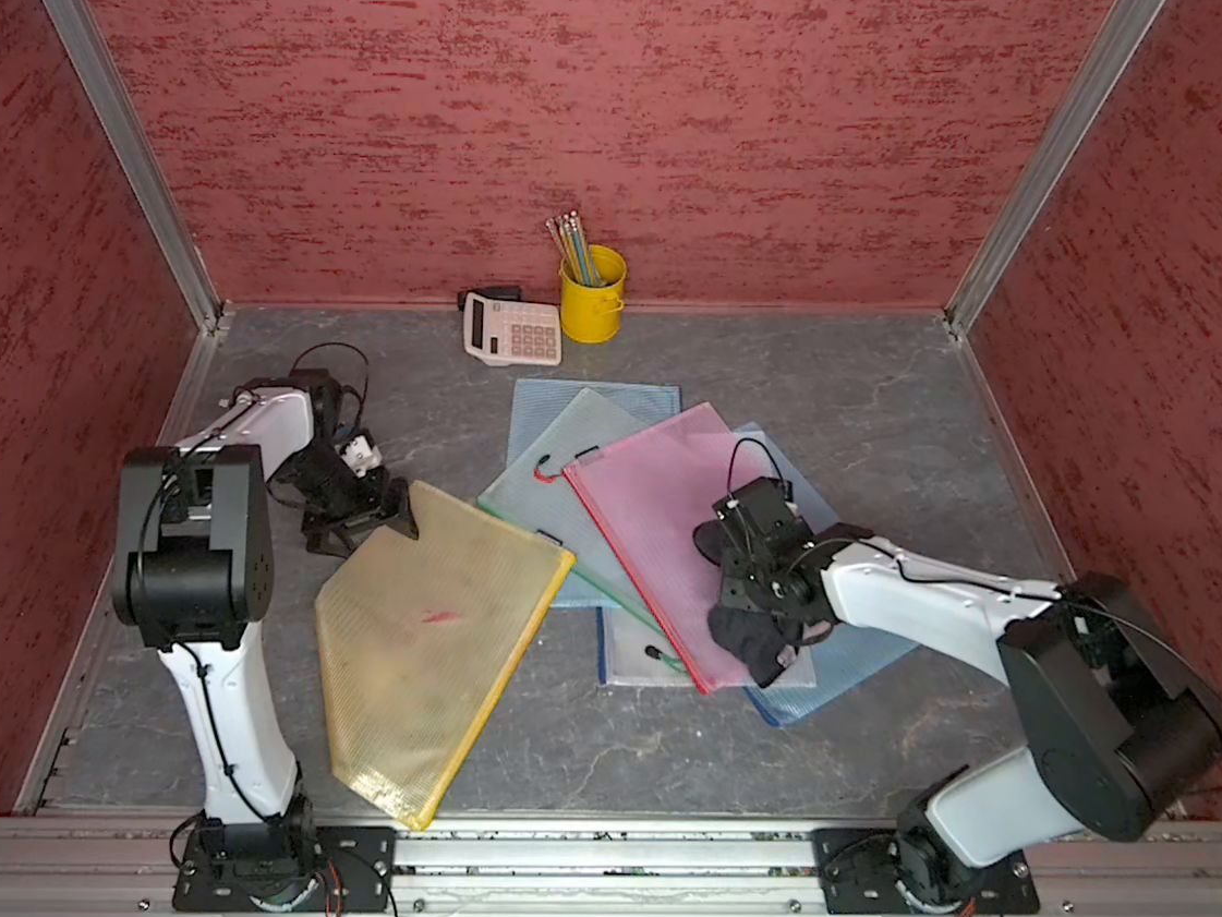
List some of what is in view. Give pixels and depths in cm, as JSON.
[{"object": "pink desk calculator", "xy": [504, 327], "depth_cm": 117.7}, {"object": "yellow pen cup", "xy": [590, 316], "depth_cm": 115.9}, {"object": "coloured pencils bundle", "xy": [567, 229], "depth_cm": 109.7}, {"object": "aluminium front rail", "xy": [463, 876], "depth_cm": 76.5}]
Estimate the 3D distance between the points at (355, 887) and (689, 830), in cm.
32.5
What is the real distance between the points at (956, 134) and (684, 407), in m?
0.50
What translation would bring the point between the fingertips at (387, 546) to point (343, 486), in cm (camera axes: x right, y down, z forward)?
-2.6, -8.6, -10.1
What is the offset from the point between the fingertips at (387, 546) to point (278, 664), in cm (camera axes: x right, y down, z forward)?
-10.6, 11.6, -7.5
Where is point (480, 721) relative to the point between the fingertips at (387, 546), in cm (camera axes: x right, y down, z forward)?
12.3, 16.0, -12.1
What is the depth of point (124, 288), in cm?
104.1
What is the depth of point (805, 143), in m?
1.03
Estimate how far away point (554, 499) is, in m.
1.01
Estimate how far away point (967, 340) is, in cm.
127.2
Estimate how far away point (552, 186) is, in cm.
108.3
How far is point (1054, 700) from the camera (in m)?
0.45
